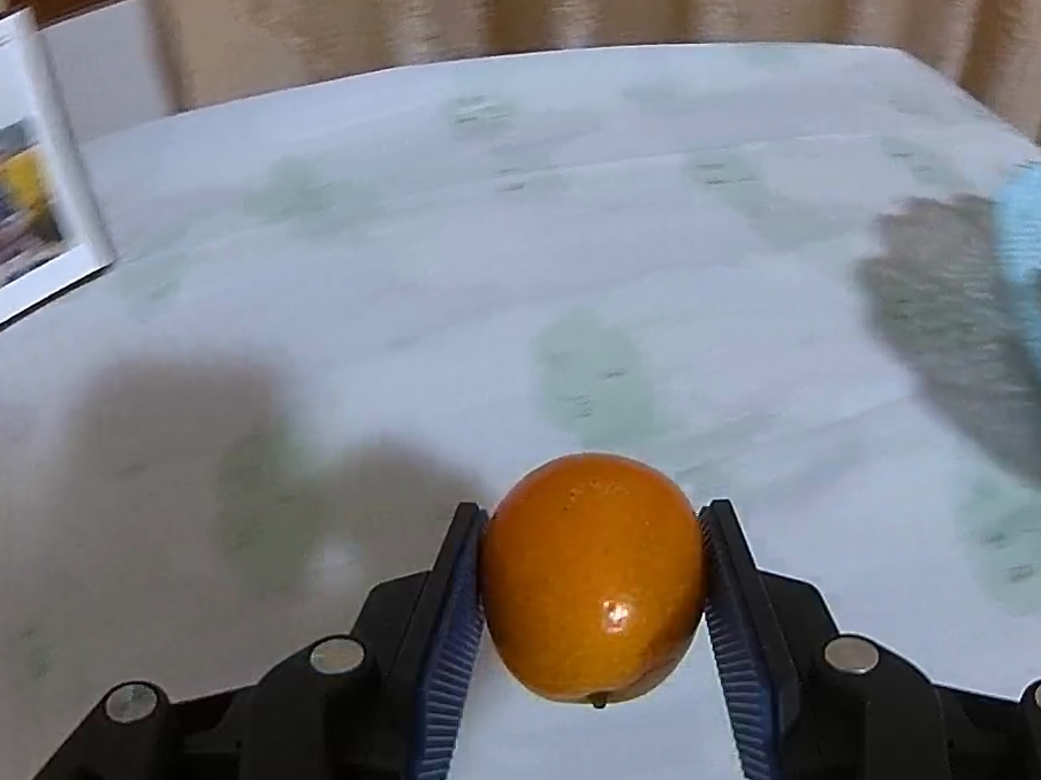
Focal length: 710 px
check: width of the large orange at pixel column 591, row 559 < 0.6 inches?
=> Nope.
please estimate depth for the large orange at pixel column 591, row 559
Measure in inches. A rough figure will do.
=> Roughly 4 inches.
